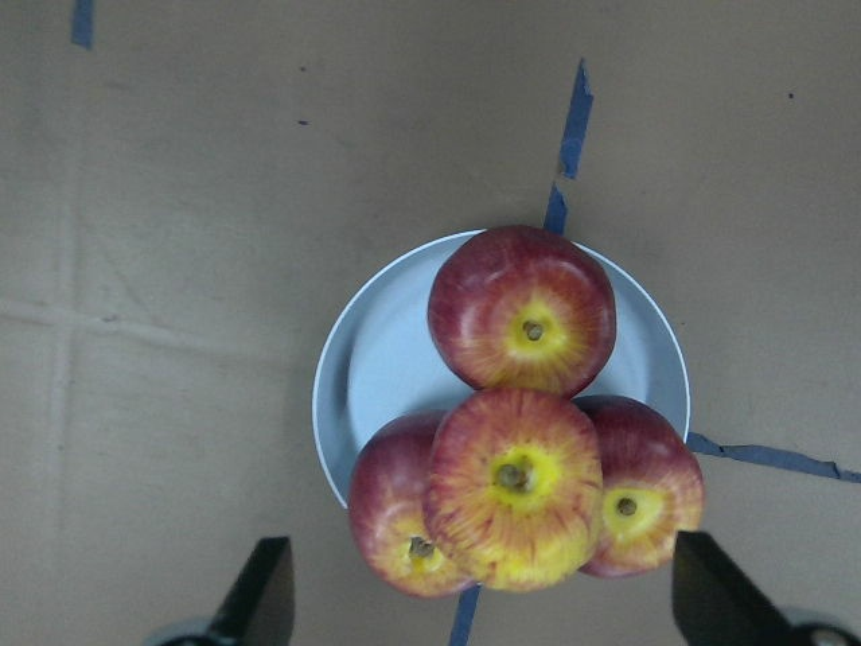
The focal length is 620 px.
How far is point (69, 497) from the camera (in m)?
0.336
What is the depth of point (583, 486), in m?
0.191
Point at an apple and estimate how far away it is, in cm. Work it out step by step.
Location: (521, 306)
Opposite edges: (430, 299), (614, 318)
Size in the image = sqrt((614 - 430)**2 + (318 - 299)**2) = 185 px
Physical size ~ 7.3 cm
Distance from the camera = focal length * physical size / size in the image = 620 * 7.3 / 185 = 24.5 cm
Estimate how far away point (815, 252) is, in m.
0.296
